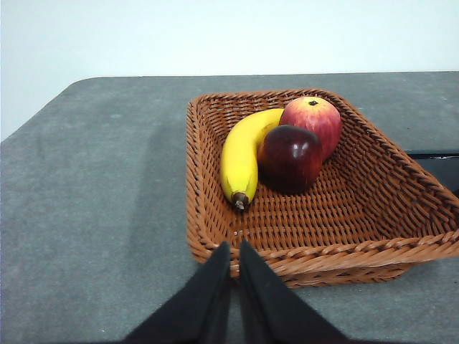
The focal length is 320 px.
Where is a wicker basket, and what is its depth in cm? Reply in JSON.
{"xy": [375, 216], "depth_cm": 29.3}
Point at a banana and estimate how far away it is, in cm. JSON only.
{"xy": [238, 160], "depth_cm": 30.8}
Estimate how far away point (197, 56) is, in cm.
69.3
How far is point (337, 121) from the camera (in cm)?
34.8
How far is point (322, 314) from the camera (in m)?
0.228
